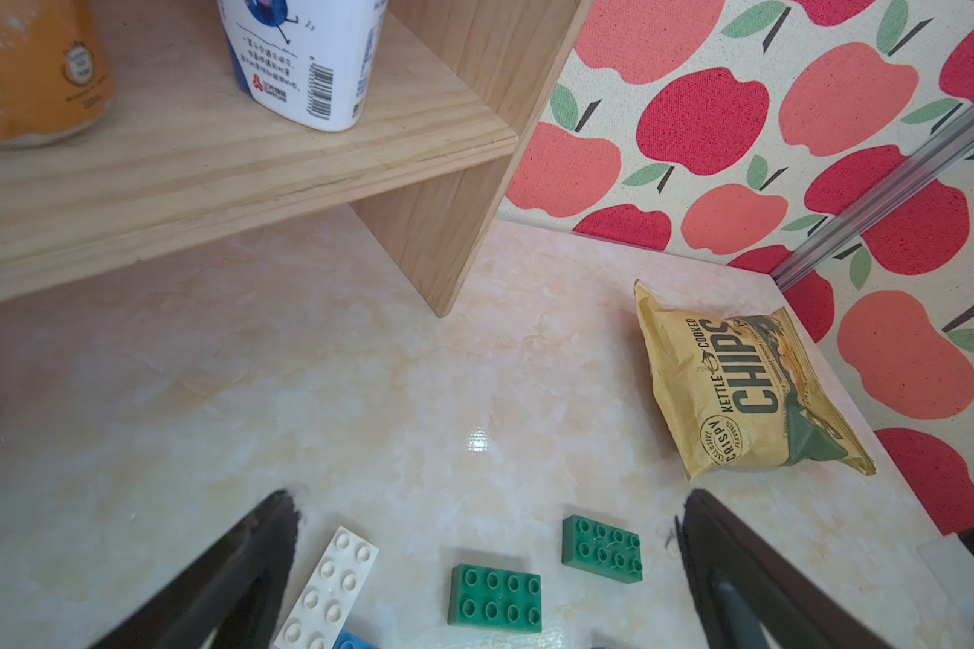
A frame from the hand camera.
Lining my fingers up with the white brick at 328,590 takes a sideways move of 10.3 cm left.
The approach-axis offset between the TCP and the white brick at 328,590 is 8.3 cm.
In the gripper frame, the vertical correction needed to align with the white brick at 328,590 is 19.1 cm down.
